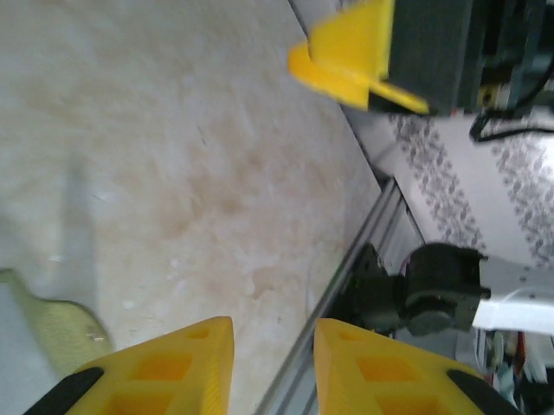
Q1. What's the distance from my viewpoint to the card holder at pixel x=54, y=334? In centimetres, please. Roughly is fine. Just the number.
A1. 19

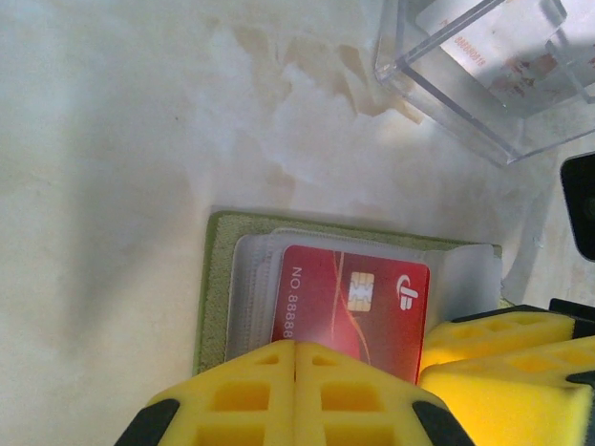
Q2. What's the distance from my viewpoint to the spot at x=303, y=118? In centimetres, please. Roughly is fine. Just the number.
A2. 11

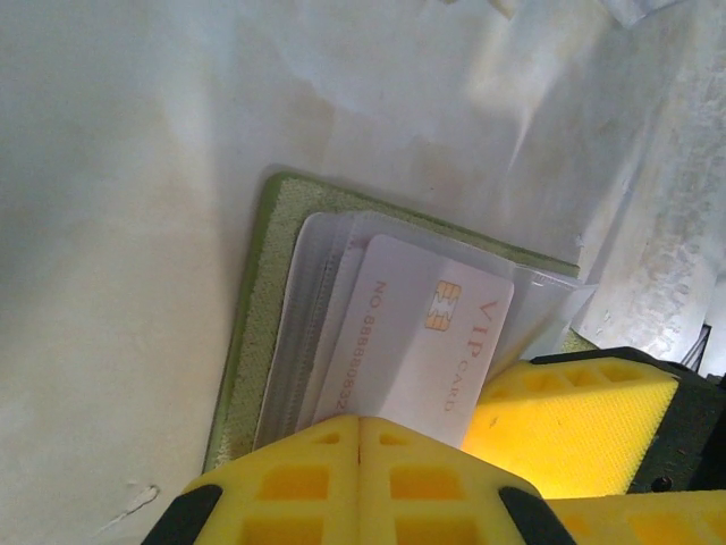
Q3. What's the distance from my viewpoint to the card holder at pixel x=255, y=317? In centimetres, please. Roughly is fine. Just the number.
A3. 8

